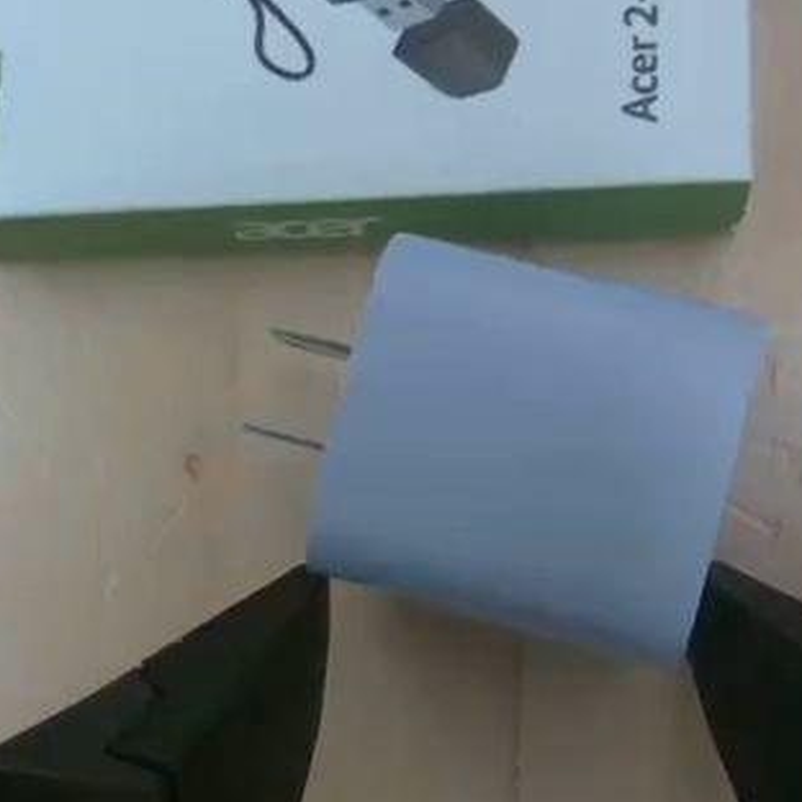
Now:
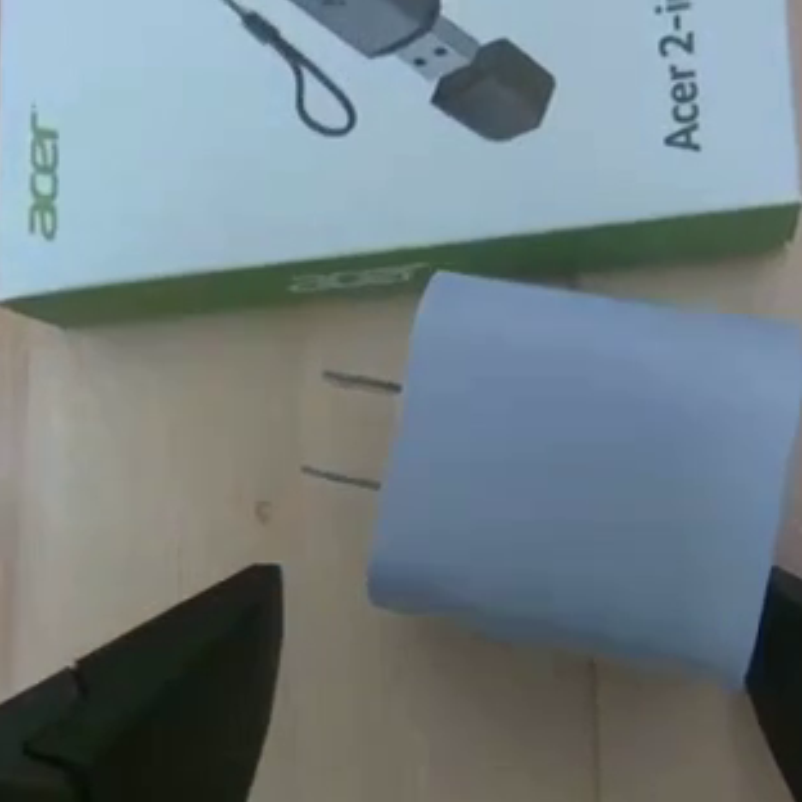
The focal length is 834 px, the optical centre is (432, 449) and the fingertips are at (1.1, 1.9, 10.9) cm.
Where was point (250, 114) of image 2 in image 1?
[206, 50]
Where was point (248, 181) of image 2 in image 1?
[198, 119]
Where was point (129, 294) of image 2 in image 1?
[67, 228]
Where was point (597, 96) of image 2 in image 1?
[559, 60]
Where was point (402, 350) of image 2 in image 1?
[354, 312]
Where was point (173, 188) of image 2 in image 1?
[120, 121]
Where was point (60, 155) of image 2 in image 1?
[2, 77]
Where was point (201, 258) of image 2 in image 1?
[145, 195]
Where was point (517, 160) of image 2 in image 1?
[474, 118]
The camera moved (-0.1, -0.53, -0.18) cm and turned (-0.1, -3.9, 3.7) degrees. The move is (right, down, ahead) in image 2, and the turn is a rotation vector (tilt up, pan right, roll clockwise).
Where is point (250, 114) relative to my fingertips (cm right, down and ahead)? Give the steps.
In image 1: (206, 50)
Lens distortion: small
Corrected for the turn = (206, 50) rotated by (0.1, 3.9, -3.7) degrees = (241, 68)
Disparity in y = 68 - 114 = -46 px
Pixels from centre = 68 - 449 = -381 px
Depth = (focal length * move down - pixels from centre * move ahead) / disparity = (834 * (-0.53) - (-381) * (-0.18)) / (-46) = (-442.02 - 68.58) / (-46) = -510.6 / (-46) = 11.1 cm
Right of the camera = (x - centre x) * depth / focal length = (250 - 432) * 11.1 / 834 = -2.4 cm
Down from the camera = (y - centre y) * depth / focal length = (114 - 449) * 11.1 / 834 = -4.5 cm
From the fingertips = (right, down, depth) - fingertips = (-2.4, -4.5, 11.1) - (1.1, 1.9, 10.9) = (-3.5, -6.4, 0.2) cm
Is that point where the fingertips would close? no
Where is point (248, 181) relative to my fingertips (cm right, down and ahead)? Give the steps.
In image 1: (198, 119)
Lens distortion: small
Corrected for the turn = (198, 119) rotated by (0.1, 3.9, -3.7) degrees = (238, 137)
Disparity in y = 137 - 181 = -44 px
Pixels from centre = 137 - 449 = -312 px
Depth = (focal length * move down - pixels from centre * move ahead) / disparity = (834 * (-0.53) - (-312) * (-0.18)) / (-44) = (-442.02 - 56.16) / (-44) = -498.18 / (-44) = 11.3 cm
Right of the camera = (x - centre x) * depth / focal length = (248 - 432) * 11.3 / 834 = -2.5 cm
Down from the camera = (y - centre y) * depth / focal length = (181 - 449) * 11.3 / 834 = -3.6 cm
From the fingertips = (right, down, depth) - fingertips = (-2.5, -3.6, 11.3) - (1.1, 1.9, 10.9) = (-3.6, -5.5, 0.4) cm
Is that point where the fingertips would close? no
